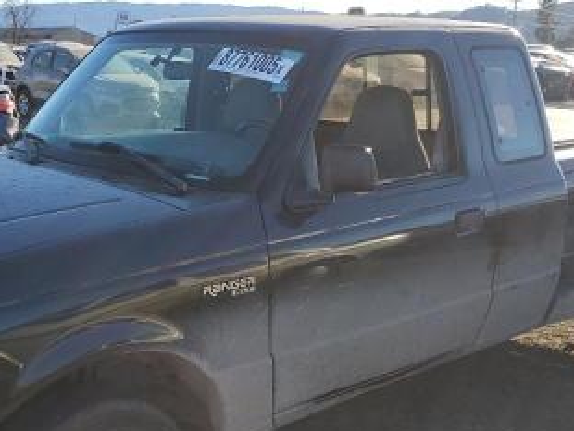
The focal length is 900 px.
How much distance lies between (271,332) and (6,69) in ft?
65.4

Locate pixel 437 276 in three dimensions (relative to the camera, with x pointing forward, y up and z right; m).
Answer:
(3.91, -0.26, 0.64)

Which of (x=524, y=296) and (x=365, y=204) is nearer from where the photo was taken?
(x=365, y=204)

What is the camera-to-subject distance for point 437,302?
3.94m

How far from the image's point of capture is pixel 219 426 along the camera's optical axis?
3149 mm

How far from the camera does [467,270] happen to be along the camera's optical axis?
13.3ft

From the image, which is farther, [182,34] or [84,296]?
[182,34]

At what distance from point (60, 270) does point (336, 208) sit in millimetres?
1185

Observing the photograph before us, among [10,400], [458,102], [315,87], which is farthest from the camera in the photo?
[458,102]

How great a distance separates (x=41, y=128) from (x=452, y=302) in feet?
6.45

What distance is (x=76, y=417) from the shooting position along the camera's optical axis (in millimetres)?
2668

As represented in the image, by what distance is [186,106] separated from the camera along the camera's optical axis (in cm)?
374

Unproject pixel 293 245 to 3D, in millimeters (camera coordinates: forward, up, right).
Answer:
(3274, -108, 22)

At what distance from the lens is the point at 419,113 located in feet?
13.5

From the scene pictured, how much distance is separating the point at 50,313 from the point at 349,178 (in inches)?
49.2

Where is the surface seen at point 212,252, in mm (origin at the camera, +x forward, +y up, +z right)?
(3031, -124, -252)

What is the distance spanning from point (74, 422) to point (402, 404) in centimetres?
261

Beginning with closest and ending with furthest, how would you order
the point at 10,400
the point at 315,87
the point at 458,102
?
1. the point at 10,400
2. the point at 315,87
3. the point at 458,102

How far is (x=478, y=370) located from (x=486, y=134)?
1.83 m

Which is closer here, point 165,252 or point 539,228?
point 165,252

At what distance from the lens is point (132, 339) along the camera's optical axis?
109 inches

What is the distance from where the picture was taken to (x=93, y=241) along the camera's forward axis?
281cm

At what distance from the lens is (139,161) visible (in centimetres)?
339
